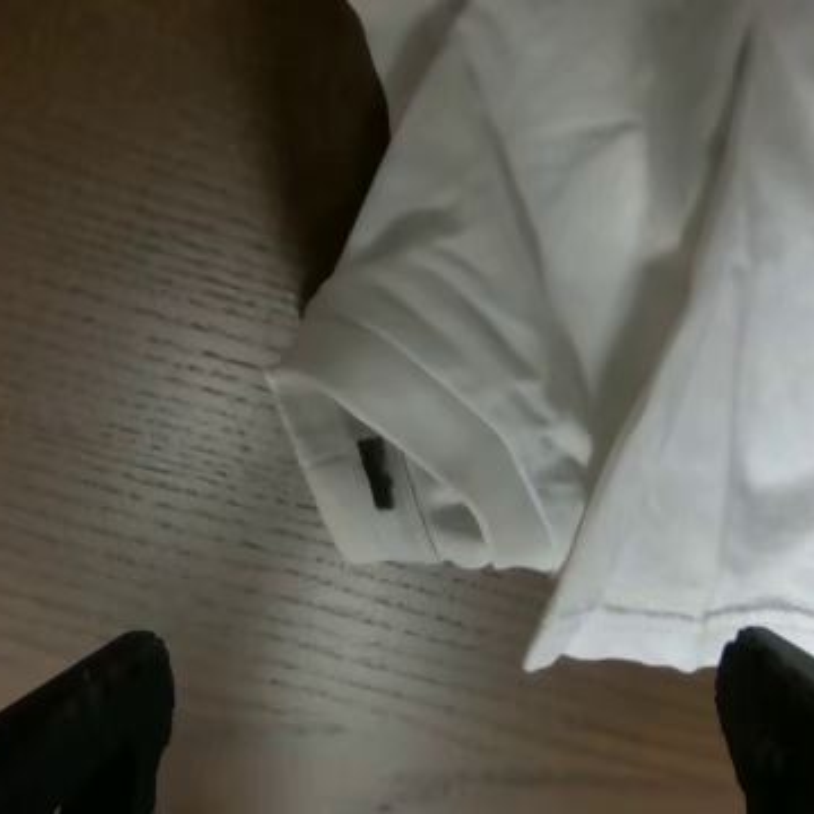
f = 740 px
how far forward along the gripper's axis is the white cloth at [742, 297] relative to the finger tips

Roughly 8.9 centimetres.

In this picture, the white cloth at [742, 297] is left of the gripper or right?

Right!

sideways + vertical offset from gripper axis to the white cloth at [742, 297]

6.7 centimetres right / 2.2 centimetres up.

